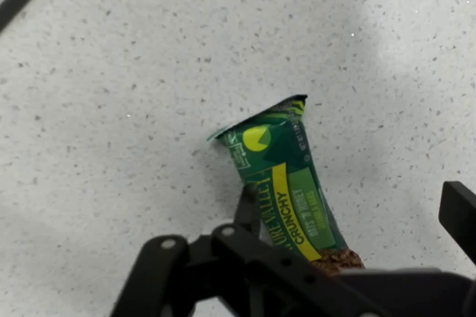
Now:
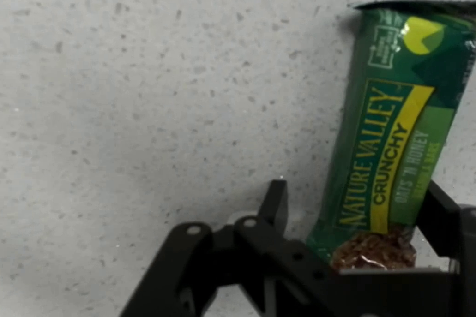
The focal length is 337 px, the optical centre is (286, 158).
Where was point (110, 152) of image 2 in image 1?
[83, 242]
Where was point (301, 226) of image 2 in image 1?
hidden
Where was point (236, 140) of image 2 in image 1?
[170, 217]
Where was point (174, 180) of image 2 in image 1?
[133, 252]
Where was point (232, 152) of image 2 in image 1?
[169, 225]
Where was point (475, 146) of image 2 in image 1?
[350, 187]
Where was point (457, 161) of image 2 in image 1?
[340, 200]
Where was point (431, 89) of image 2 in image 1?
[284, 164]
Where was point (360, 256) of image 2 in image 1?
hidden
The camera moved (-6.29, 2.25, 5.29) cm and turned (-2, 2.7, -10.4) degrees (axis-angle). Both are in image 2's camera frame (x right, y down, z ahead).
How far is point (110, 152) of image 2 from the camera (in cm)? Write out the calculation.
Same point in image 1: (83, 242)
Lens distortion: small
Corrected for the turn = (83, 242) rotated by (2, -2.7, 10.4) degrees = (51, 192)
Parallax in x = 51 − 110 = -59 px
Pixels from centre = 51 − 286 = -235 px
Depth = (focal length × move right − pixels from centre × move ahead) ÷ parallax = (337 × (-6.29) − (-235) × 5.29) ÷ (-59) = (-2119.73 − (-1243.15)) ÷ (-59) = -876.58 ÷ (-59) = 14.9 cm
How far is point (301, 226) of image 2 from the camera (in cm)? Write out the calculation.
Same point in image 1: hidden, so can't triangulate
Depth by eye ≈ 17.1 cm
